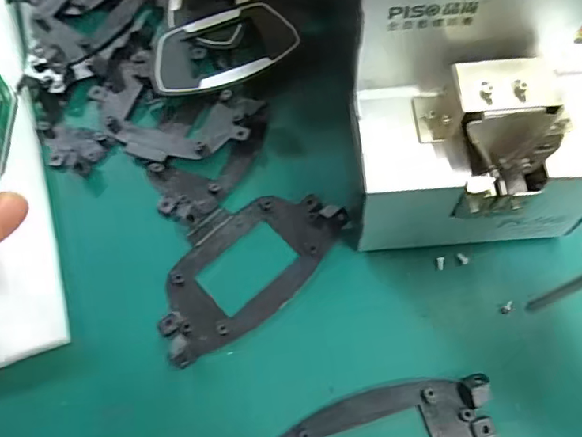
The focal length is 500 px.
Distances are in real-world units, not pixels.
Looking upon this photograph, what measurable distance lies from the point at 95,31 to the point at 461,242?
29.9cm

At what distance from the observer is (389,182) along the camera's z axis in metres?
0.227

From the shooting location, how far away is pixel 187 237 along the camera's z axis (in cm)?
30.8

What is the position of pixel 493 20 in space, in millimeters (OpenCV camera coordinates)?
(95, -92, 229)

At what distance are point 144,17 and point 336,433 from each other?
1.039 ft

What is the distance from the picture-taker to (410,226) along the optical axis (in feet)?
0.959

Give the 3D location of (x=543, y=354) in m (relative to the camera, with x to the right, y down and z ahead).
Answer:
(0.139, 0.074, 0.265)

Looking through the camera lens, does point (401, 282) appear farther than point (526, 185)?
Yes

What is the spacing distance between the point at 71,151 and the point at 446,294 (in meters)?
0.254

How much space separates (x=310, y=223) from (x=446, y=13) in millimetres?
143

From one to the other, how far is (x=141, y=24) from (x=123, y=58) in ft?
0.108

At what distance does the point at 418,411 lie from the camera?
0.843 ft

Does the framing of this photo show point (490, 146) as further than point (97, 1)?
No

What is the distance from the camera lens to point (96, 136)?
34.0 centimetres

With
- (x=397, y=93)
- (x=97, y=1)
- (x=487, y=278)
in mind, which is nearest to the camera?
(x=397, y=93)

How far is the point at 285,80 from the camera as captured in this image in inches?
13.42

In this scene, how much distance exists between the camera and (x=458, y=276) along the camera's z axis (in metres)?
0.285

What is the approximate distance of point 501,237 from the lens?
276 millimetres

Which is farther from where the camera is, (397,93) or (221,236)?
(221,236)

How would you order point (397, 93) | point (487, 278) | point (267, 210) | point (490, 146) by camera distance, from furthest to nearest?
point (267, 210), point (487, 278), point (397, 93), point (490, 146)

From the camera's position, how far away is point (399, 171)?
0.228 m

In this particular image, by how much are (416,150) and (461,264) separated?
0.297 feet

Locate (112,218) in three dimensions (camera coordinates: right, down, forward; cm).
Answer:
(-11.0, 0.0, 31.6)
